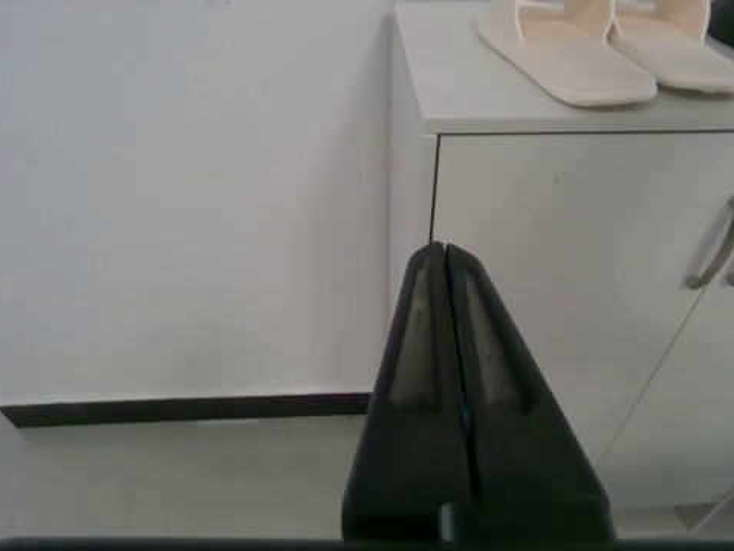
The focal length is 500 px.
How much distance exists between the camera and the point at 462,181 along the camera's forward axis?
0.298 m

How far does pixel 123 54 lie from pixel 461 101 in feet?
1.200

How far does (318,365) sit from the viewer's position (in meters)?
0.797

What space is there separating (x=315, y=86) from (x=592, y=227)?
318 millimetres

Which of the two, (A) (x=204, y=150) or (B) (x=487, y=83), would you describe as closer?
(B) (x=487, y=83)

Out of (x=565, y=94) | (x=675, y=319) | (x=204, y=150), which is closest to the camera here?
(x=565, y=94)

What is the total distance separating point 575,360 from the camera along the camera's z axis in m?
0.424

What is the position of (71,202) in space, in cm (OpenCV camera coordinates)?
(-33.5, -8.2, 59.0)

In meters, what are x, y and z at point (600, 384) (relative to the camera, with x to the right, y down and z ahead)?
(0.220, 0.103, 0.452)

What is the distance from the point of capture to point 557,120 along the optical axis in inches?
10.86

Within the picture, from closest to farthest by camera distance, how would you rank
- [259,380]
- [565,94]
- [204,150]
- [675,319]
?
[565,94], [675,319], [204,150], [259,380]

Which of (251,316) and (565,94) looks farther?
(251,316)

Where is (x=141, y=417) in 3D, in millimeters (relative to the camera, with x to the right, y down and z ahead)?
(-377, 238, 860)

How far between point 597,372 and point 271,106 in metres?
0.414

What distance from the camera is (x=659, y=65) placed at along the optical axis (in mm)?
293

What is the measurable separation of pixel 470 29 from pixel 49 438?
33.60 inches

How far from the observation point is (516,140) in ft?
0.933

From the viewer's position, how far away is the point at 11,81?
0.504 meters

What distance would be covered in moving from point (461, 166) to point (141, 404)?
2.443 feet

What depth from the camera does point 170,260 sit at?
646mm

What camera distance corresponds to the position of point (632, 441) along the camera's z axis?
20.98 inches

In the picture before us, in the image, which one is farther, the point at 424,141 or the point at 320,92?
the point at 320,92

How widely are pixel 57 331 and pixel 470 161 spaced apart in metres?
0.668
